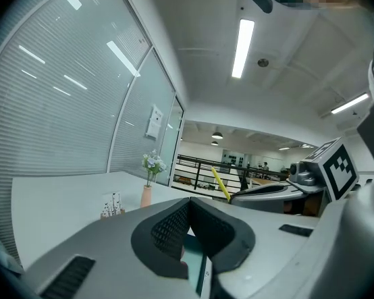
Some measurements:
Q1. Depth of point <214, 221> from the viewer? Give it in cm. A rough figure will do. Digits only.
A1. 7

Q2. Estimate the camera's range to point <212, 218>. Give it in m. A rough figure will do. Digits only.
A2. 0.07

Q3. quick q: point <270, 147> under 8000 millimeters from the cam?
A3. yes

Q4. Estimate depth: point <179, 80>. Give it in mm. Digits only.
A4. 2156

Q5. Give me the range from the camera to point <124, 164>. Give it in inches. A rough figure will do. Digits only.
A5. 46

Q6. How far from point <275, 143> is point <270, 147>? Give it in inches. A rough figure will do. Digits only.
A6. 16

